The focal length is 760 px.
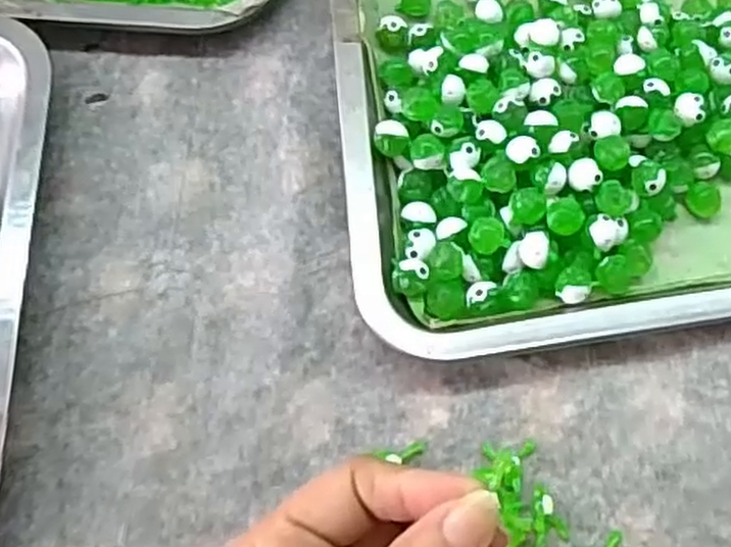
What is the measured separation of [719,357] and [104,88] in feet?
1.01

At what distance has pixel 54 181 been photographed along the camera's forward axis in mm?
366

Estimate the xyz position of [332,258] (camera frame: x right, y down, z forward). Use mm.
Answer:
(-12, -9, 341)

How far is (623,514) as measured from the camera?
0.30m

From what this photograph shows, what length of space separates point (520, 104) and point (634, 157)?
58mm

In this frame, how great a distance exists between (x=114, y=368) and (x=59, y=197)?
0.09m

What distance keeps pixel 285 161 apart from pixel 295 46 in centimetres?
6.5

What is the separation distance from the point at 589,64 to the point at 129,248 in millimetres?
220

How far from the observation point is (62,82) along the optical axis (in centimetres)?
38.2

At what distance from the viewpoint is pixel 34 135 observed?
1.145ft

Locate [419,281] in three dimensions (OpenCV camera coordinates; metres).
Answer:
(0.023, 0.001, 0.313)

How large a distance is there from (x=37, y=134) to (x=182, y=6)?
88 millimetres

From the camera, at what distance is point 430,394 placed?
12.58 inches

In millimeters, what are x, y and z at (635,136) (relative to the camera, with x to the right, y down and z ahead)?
(125, -63, 333)

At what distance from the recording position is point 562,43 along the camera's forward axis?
1.104 ft

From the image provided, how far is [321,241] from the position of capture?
343 mm

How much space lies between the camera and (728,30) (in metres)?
0.34

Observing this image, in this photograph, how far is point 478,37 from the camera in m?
0.34
